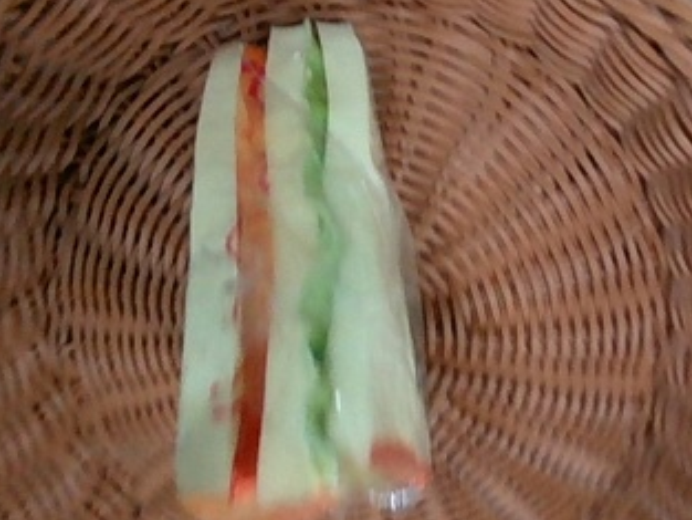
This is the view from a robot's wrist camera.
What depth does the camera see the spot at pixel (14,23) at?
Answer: The camera is 25.6 cm from the spot at pixel (14,23).
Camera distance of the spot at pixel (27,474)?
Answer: About 30.0 cm.
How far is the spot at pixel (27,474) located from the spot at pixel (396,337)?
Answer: 14.3 cm or so.
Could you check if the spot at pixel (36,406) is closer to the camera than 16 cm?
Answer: no
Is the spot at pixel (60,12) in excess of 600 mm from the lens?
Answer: no
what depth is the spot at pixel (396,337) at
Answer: 24.2 cm, roughly.
